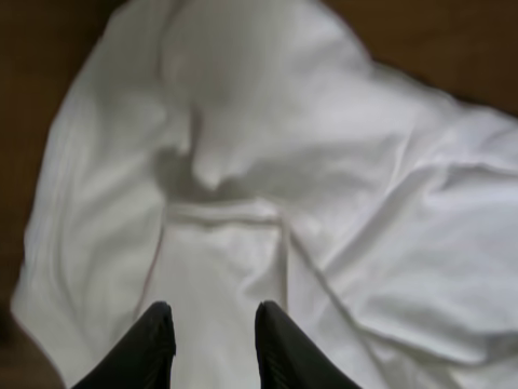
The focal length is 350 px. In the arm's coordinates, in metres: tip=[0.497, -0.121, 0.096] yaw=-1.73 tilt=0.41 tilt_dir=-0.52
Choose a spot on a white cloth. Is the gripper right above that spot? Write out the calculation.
White cloth: at (223, 249)
Going straight down, the gripper lands at: (186, 243)
Gap right in the image ≈ 0.021 m
Gap up in the image ≈ -0.003 m
Image right, in the arm's axes = (cos(yaw), sin(yaw)) = (cos(-1.73), sin(-1.73)) = (-0.159, -0.987)
Image up, in the arm's axes = (-sin(yaw), cos(yaw)) = (0.987, -0.159)
Move = gap right * image right + gap up * image up = 0.021 * (-0.159, -0.987) + (-0.003) * (0.987, -0.159) = (-0.006, -0.020) m
Target = tip + move = (0.497, -0.121) + (-0.006, -0.020) = (0.491, -0.141) m
Distance to move = sqrt((-0.006)^2 + (-0.020)^2) = 0.021 m
Lined up (within 0.02 m)? 0.021 >= 0.02, so no
